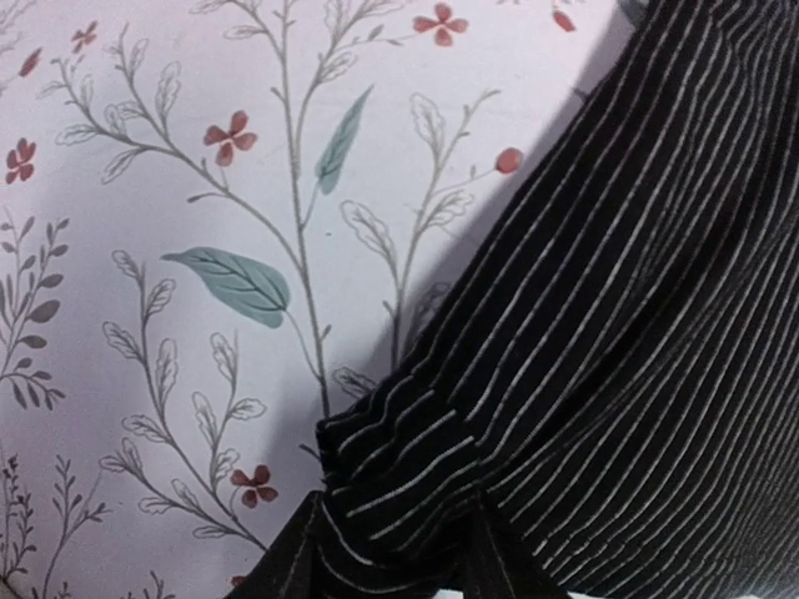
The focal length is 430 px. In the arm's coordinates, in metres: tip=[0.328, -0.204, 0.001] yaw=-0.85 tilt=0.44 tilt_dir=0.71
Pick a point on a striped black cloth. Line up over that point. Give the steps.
Striped black cloth: at (597, 389)
Where the gripper would land: (397, 508)
Gap right in the picture ≈ 0.043 m
Gap up in the picture ≈ 0.030 m
Picture right, in the arm's axes = (cos(yaw), sin(yaw)) = (cos(-0.85), sin(-0.85)) = (0.660, -0.751)
Picture up, in the arm's axes = (-sin(yaw), cos(yaw)) = (0.751, 0.660)
Move = gap right × picture right + gap up × picture up = 0.043 × (0.660, -0.751) + 0.030 × (0.751, 0.660) = (0.051, -0.012) m
Goal = tip + move = (0.328, -0.204) + (0.051, -0.012) = (0.379, -0.216) m
Length of the move = √(0.051² + (-0.012)²) = 0.052 m
Already lined up (within 0.02 m)? 0.052 ≥ 0.02, so no
